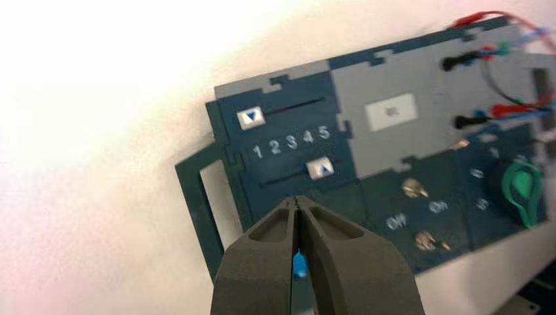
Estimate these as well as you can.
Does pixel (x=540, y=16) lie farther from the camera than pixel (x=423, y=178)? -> yes
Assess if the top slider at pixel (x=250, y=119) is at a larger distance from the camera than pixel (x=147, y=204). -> no
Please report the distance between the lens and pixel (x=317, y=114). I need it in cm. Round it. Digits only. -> 24
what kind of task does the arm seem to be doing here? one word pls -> Manipulation
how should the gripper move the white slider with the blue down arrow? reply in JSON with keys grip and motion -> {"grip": "light pinch on the sides of the white cap", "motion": "slide gently along its slot, no twisting or prying"}
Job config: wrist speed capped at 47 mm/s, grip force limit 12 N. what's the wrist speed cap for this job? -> The wrist speed is capped at 47 mm/s.
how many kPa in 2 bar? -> 2 bar is 200 kPa.
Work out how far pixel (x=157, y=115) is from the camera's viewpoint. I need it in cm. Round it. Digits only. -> 30
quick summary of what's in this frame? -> A dark gripper is over a blue and grey panel with sliders, toggle switches, coloured leads and a handle, lying on a pale surface.
